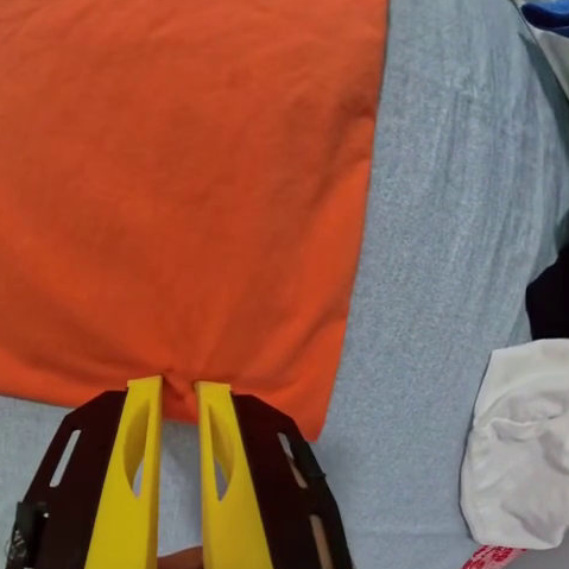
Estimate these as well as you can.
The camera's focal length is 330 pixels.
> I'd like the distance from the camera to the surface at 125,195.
From where the picture was taken, the surface at 125,195 is about 17.1 centimeters away.
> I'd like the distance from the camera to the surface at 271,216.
From where the picture was taken, the surface at 271,216 is about 18.8 centimeters away.
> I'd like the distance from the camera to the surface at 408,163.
From where the picture was taken, the surface at 408,163 is about 21.0 centimeters away.
